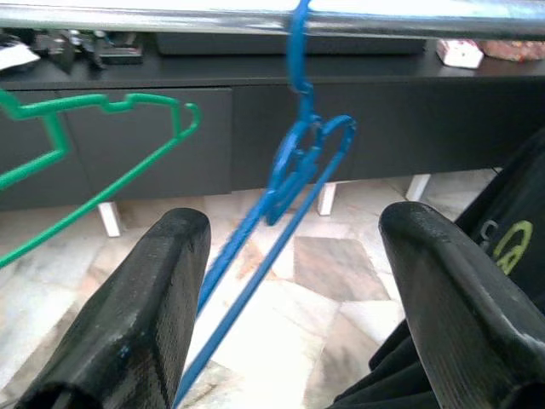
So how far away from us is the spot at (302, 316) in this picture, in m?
About 0.958m
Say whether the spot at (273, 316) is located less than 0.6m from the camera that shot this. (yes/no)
No
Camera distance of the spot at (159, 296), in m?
About 0.062m
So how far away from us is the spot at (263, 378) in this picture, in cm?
About 82.8cm
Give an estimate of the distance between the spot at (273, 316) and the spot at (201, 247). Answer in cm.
About 90.9cm
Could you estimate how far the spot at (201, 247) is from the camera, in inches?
About 3.6in
